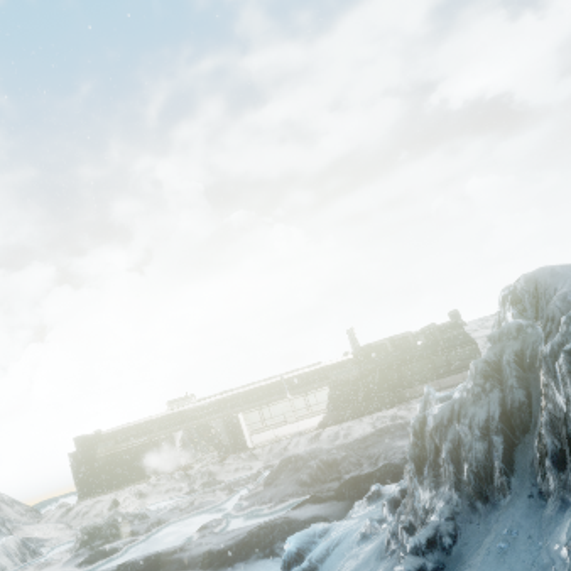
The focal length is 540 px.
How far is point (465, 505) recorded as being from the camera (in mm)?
9090

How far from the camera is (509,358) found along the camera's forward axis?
10369 millimetres

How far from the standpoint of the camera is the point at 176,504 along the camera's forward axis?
30.8m

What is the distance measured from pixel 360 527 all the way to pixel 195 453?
38.0 metres

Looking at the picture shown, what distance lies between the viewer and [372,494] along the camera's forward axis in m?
15.6

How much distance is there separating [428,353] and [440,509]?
3432 cm

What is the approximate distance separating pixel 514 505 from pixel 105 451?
37868 millimetres

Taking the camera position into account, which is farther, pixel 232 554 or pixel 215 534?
pixel 215 534

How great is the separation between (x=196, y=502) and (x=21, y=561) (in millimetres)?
9448

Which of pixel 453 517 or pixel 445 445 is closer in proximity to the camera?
pixel 453 517

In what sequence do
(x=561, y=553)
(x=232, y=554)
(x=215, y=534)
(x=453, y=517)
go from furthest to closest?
(x=215, y=534) → (x=232, y=554) → (x=453, y=517) → (x=561, y=553)

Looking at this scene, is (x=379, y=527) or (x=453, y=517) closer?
(x=453, y=517)

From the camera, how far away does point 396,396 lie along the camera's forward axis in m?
41.7

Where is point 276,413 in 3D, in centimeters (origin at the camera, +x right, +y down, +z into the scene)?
(-103, 999, 4117)

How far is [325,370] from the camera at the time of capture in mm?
44295

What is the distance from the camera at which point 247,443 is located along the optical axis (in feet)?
134

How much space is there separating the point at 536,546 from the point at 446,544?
1.39 meters

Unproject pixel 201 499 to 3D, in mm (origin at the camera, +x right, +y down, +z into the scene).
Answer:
(-4689, 11769, 28347)

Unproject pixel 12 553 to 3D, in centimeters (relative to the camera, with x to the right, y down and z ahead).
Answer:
(-1407, 1392, 2510)

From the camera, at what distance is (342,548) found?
505 inches

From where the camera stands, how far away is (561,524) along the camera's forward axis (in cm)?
776

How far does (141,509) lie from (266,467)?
27.8 feet

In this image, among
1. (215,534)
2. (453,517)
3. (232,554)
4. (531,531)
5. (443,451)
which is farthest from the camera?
(215,534)
